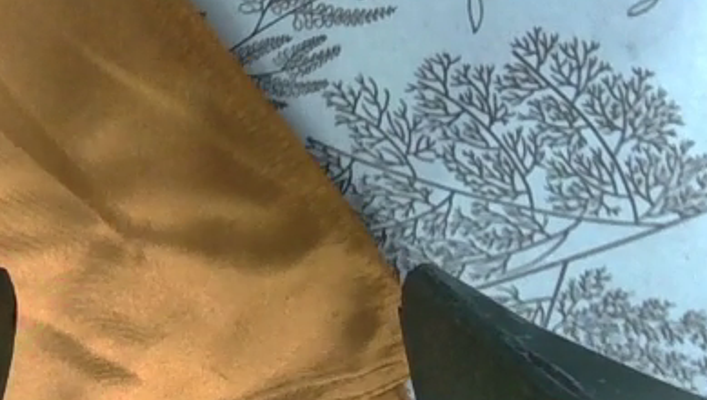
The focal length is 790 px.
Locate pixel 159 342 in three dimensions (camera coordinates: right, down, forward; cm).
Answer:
(-4.8, 3.5, 18.7)

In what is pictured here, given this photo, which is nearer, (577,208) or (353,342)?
(577,208)

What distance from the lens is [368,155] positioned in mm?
156

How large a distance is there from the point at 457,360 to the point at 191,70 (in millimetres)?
73

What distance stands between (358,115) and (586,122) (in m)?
0.040

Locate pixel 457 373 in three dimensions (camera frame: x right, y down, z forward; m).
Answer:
(0.015, 0.026, 0.122)

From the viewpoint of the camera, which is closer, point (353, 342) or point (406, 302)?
point (406, 302)

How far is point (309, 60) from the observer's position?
0.147 m

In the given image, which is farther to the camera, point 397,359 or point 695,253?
point 397,359

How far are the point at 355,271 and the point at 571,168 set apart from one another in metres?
0.048

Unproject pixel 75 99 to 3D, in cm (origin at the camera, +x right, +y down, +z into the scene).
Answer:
(-5.8, -2.1, 15.7)

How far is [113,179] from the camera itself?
16.5 cm

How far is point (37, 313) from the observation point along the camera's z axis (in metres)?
0.190

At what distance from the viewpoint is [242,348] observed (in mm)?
186

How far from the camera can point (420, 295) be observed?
142mm

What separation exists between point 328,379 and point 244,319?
0.080 ft

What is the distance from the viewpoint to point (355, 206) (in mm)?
162

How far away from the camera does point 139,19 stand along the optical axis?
0.146 meters

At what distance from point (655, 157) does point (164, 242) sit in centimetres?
9.8

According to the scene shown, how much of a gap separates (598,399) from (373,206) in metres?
0.078

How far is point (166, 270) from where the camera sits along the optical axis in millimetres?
176
